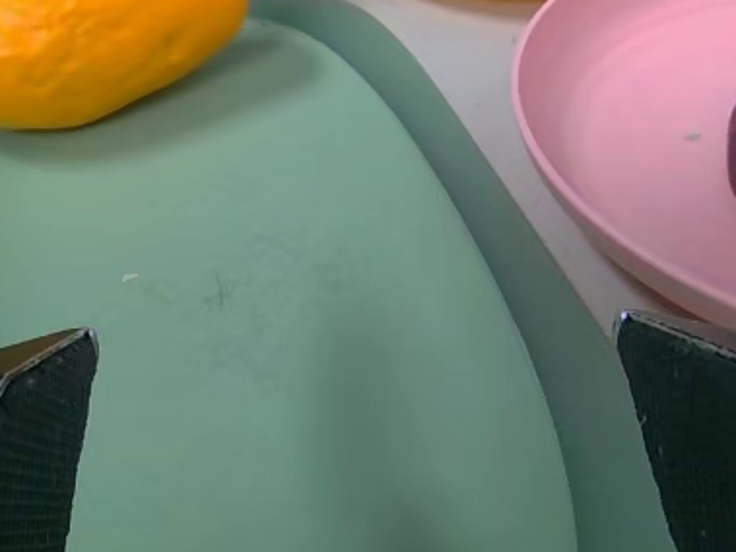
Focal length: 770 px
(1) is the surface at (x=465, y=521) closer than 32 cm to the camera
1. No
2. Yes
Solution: 2. Yes
